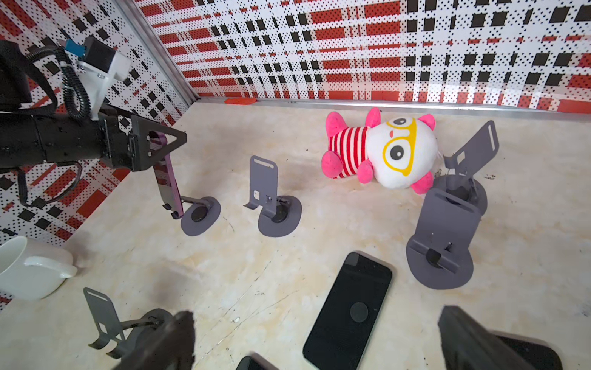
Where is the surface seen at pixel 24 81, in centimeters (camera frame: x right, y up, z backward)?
(-29.4, 10.5, -30.5)

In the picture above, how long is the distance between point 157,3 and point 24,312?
2.262 ft

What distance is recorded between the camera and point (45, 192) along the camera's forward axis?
633mm

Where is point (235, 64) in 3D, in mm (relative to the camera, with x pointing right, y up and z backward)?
(-162, 314, -725)

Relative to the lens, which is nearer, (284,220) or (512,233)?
(512,233)

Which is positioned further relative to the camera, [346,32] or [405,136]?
[346,32]

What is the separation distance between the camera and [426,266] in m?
0.34

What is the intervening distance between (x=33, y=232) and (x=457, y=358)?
2.765ft

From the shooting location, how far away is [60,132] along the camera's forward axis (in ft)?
1.08

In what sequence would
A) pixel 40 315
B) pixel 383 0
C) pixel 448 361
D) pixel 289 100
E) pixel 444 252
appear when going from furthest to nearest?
pixel 289 100 → pixel 40 315 → pixel 383 0 → pixel 444 252 → pixel 448 361

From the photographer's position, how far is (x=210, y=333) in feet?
1.27

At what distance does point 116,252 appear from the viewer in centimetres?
54.9

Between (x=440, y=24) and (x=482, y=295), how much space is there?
0.43 m

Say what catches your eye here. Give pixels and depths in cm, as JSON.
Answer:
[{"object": "white mug", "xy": [25, 267], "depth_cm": 48.8}]

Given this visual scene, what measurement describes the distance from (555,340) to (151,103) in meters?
0.98

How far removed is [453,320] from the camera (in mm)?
82

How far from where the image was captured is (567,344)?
0.806ft

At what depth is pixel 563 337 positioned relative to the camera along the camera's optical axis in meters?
0.25
